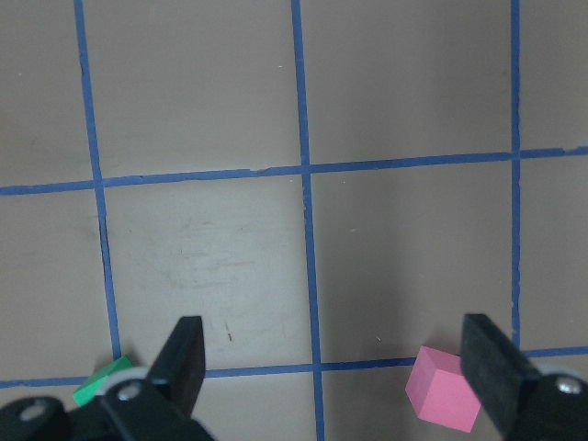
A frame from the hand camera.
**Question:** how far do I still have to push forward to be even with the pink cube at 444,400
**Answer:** Still 10.3 in.

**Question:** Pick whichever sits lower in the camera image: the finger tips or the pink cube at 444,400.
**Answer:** In the camera image, the pink cube at 444,400 appears lower than the finger tips.

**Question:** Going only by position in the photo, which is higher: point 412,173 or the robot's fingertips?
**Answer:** In the photo, point 412,173 appears higher than the robot's fingertips.

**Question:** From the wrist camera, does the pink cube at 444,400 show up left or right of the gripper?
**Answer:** Should be right.

